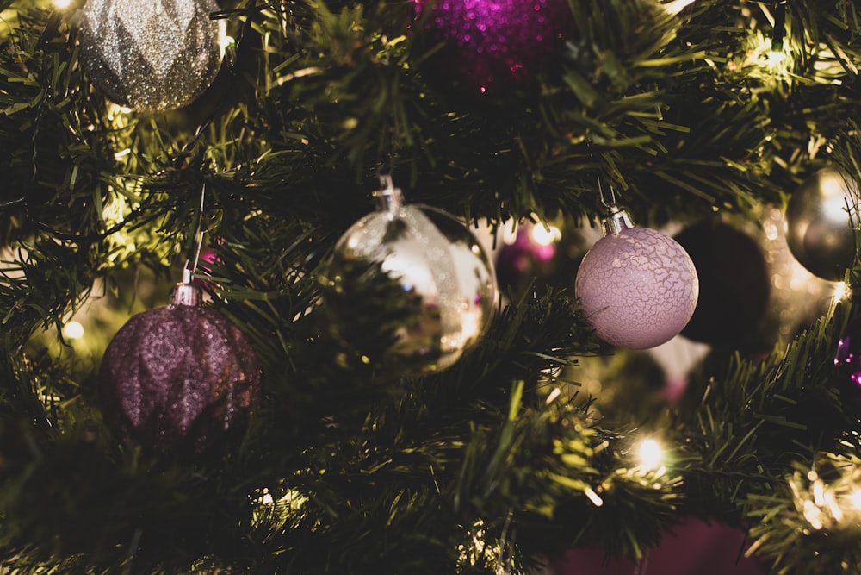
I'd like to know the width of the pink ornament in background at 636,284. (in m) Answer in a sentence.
A gripper closing on the pink ornament in background at 636,284 needs an opening of about 0.062 meters.
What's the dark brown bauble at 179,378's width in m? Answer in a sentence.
The dark brown bauble at 179,378 measures 0.072 meters across.
